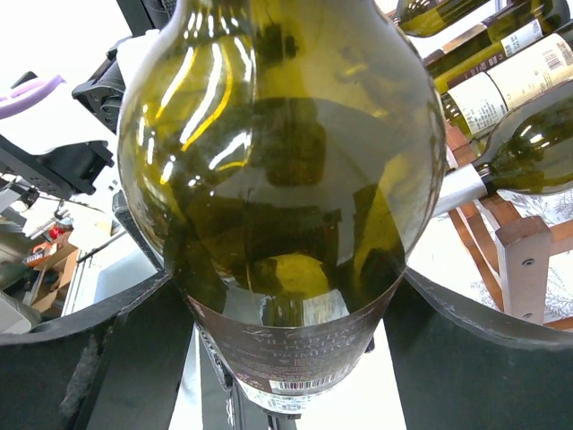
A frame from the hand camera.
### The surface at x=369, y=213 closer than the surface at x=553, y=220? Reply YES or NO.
YES

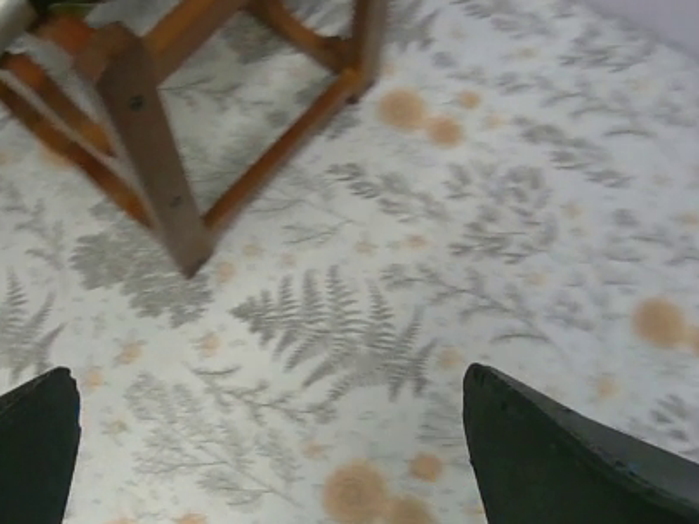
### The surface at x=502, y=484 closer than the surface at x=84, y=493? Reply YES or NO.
YES

